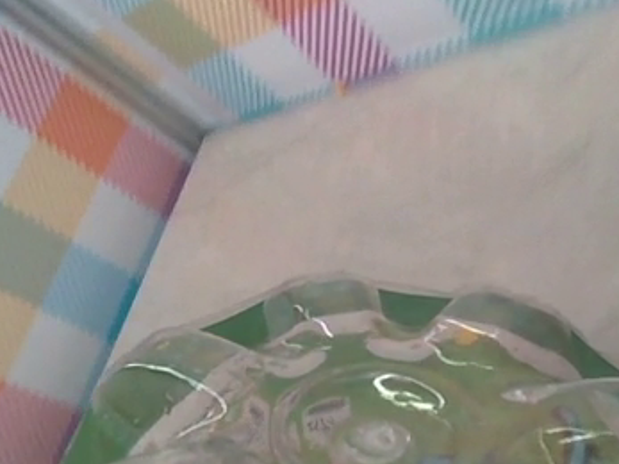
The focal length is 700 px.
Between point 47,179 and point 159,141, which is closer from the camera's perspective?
point 47,179

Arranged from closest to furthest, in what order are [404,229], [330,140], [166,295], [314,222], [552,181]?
1. [552,181]
2. [404,229]
3. [314,222]
4. [330,140]
5. [166,295]

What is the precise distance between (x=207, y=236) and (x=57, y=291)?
0.19m

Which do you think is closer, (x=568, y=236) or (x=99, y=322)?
(x=568, y=236)

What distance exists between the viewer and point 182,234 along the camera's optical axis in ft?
2.68

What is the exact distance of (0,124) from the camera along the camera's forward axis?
80.1 cm

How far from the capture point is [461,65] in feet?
2.02

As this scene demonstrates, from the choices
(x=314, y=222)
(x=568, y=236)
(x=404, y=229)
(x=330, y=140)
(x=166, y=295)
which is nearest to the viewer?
(x=568, y=236)

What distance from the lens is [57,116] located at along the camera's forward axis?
0.85 m

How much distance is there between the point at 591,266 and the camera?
1.367 ft

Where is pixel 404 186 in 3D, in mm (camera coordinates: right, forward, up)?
(79, 583, 37)

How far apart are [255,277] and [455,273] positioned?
235 mm

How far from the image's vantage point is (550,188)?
47.2cm

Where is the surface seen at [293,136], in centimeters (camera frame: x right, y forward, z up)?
(-1.5, 75.5, 9.9)

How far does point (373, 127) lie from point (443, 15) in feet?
0.38

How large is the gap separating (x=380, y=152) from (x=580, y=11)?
0.20 m

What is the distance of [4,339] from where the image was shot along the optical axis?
30.41 inches

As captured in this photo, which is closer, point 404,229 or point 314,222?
point 404,229

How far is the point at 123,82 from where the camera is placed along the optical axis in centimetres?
88.3

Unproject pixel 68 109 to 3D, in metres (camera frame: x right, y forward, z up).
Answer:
(-0.278, 0.856, 0.140)

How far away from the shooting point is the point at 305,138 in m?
0.73

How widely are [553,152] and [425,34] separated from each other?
22.7 cm

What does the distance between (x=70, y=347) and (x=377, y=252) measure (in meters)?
0.43
